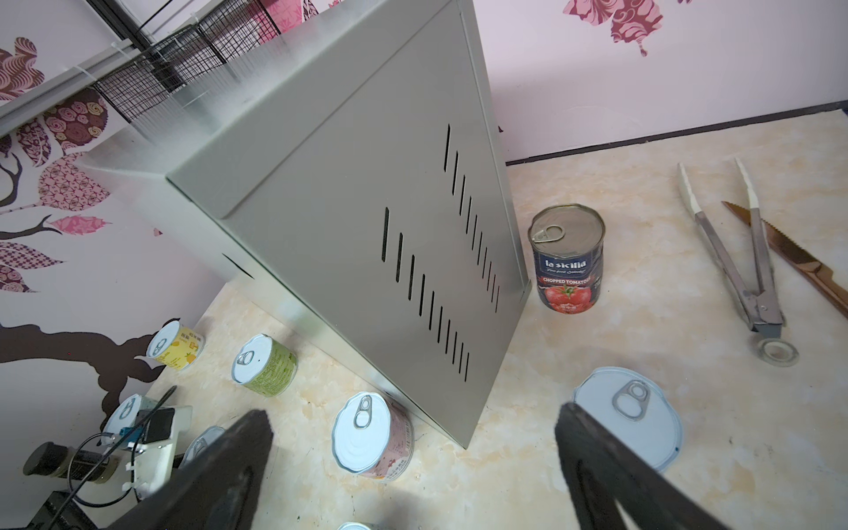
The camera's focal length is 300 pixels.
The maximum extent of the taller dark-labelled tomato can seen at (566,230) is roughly 0.123 m.
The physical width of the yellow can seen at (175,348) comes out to 0.090 m.
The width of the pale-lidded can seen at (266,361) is 0.093 m.
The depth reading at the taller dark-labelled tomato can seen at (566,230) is 0.319 m.
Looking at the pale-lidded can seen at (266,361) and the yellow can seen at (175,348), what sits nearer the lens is the pale-lidded can.
